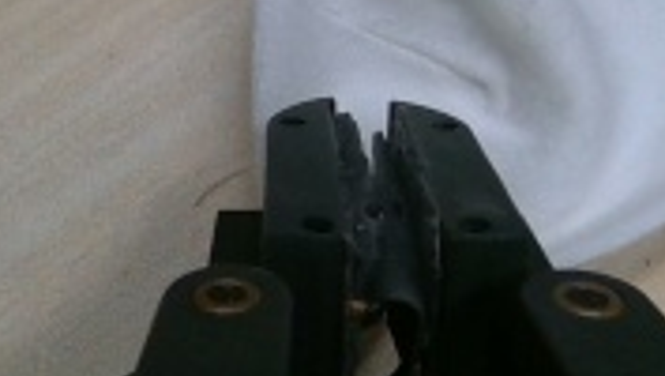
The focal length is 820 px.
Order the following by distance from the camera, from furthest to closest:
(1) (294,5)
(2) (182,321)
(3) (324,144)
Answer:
(1) (294,5), (3) (324,144), (2) (182,321)

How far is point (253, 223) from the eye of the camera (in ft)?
0.272

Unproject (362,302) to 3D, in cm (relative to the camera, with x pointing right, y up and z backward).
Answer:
(0.3, -1.1, -8.1)

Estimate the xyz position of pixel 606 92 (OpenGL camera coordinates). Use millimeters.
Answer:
(37, 13, -111)

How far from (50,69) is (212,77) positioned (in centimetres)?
2.3

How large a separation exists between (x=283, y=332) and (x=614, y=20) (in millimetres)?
80

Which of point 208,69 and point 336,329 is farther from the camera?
point 208,69

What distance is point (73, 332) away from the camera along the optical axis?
10.2cm

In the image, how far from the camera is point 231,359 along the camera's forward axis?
6.2cm

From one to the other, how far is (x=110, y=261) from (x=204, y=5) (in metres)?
0.043

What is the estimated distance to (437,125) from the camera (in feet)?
0.302

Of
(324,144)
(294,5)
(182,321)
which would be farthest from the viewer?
(294,5)

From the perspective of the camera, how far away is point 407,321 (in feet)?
0.264

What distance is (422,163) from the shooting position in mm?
84

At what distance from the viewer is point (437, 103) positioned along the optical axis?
10.6 centimetres

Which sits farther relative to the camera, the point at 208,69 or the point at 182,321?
the point at 208,69

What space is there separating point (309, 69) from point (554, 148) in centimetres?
3.3

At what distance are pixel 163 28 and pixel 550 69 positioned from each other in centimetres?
5.7

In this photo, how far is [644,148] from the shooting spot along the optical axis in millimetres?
113

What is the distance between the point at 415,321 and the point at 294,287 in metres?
0.014

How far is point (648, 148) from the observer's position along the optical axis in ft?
0.372

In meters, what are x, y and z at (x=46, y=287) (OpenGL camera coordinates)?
(-0.037, -0.013, -0.104)
